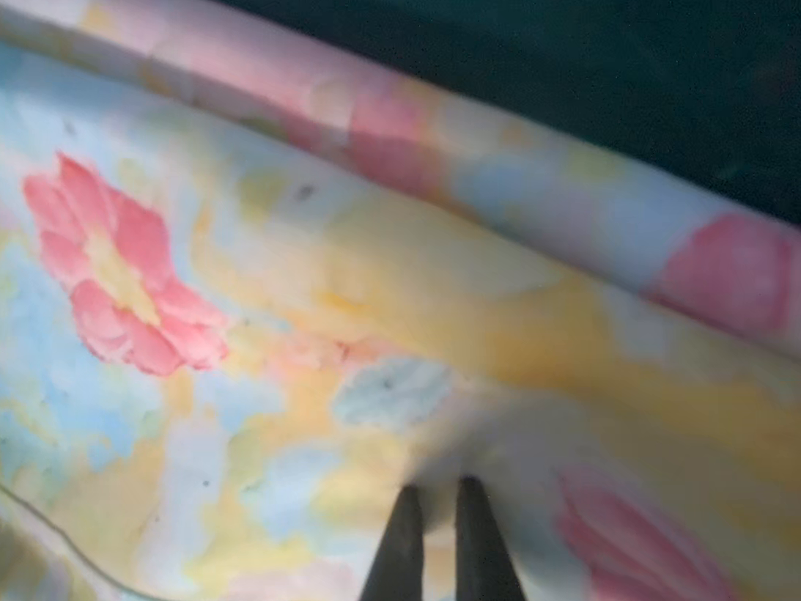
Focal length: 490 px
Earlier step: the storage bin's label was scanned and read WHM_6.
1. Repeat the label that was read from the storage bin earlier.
The storage bin's label read WHM_6.
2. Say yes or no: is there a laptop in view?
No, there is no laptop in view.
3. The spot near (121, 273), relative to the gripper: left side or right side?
left
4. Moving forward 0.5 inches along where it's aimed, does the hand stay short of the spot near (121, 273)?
Yes
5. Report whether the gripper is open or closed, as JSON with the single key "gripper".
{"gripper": "open"}
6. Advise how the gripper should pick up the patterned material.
Pinch a raised fold gently and lift it slowly so that it doesn't snag or slip.
